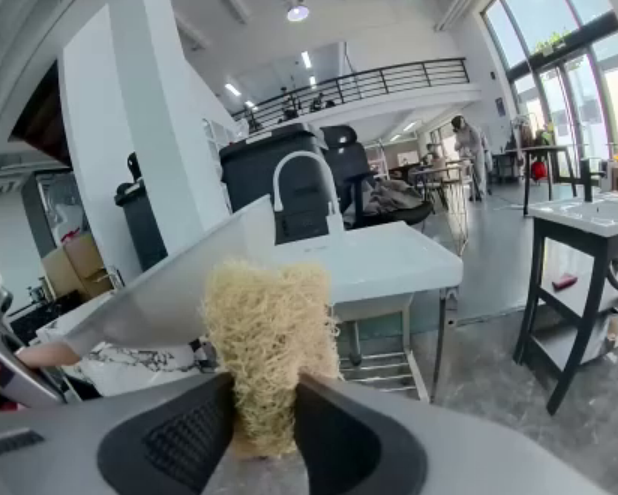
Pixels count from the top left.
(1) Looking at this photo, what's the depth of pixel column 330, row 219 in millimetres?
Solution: 820 millimetres
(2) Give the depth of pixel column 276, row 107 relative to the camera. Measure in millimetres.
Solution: 5994 millimetres
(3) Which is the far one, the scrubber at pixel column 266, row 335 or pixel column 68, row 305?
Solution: pixel column 68, row 305
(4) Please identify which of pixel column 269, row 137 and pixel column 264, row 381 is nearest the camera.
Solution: pixel column 264, row 381
